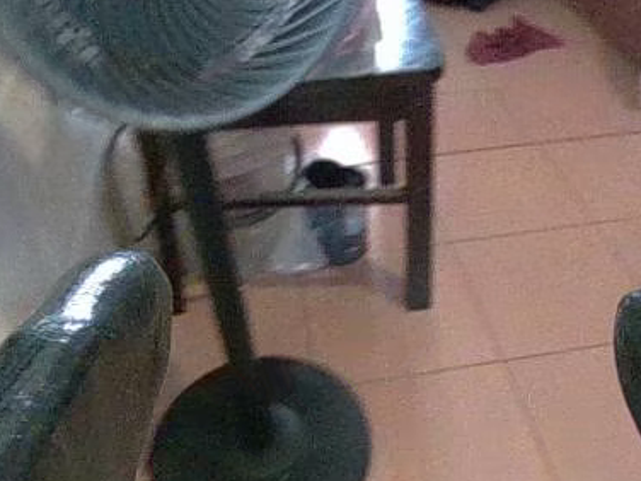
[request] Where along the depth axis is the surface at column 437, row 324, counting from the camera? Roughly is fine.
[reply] The depth is 102 cm.
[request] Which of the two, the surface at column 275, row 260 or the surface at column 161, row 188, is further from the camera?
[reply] The surface at column 275, row 260 is further.
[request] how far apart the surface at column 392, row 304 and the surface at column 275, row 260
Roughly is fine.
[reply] About 20 cm, straight-line.
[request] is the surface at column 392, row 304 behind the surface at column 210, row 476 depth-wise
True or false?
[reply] true
